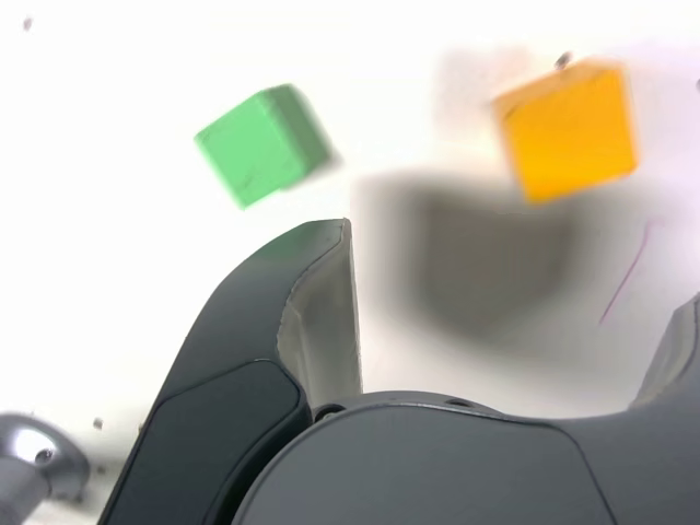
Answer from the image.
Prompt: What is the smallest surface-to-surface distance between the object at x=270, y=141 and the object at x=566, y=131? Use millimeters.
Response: 77 millimetres

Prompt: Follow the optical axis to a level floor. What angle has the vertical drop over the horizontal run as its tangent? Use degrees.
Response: 61 deg

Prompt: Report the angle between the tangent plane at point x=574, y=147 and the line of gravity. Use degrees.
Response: 89 deg

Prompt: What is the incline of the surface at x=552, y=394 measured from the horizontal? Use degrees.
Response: 0 deg

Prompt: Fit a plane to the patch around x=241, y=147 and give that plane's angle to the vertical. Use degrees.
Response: 88 deg

